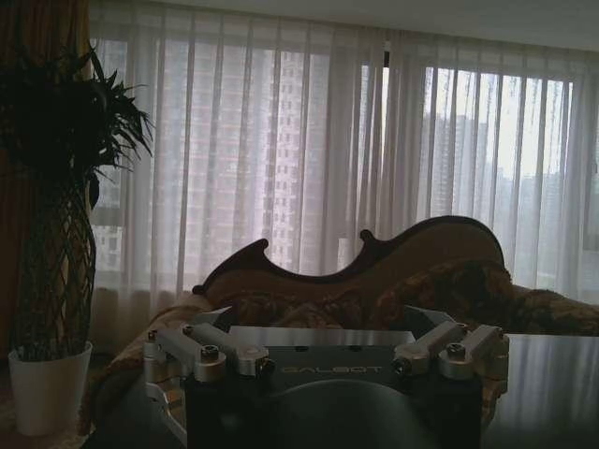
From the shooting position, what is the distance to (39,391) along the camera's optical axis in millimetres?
1572

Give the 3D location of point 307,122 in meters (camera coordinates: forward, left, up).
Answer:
(2.488, -0.050, 0.727)

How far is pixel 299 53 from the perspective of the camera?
97.12 inches

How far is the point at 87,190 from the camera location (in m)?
1.854

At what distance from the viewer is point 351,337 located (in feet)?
2.073

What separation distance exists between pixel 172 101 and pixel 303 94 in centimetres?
85.9

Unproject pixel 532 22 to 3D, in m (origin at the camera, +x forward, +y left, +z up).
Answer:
(2.145, -1.364, 1.217)

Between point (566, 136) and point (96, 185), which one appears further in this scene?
point (566, 136)

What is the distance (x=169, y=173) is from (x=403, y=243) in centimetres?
153.0

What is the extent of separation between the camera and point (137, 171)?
238.6 cm

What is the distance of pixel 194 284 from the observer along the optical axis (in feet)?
7.937

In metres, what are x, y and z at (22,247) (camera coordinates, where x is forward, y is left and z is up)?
(2.118, 1.602, -0.102)

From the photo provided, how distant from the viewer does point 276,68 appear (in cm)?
244.9

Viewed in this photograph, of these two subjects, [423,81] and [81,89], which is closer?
[81,89]

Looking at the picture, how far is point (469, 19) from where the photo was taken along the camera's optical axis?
2161mm

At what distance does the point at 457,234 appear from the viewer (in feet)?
6.480

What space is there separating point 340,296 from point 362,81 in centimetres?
156.4

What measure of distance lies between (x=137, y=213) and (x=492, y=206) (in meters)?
2.473

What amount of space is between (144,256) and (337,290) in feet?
4.367

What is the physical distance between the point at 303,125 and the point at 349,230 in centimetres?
77.7

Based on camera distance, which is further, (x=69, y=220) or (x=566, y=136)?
(x=566, y=136)
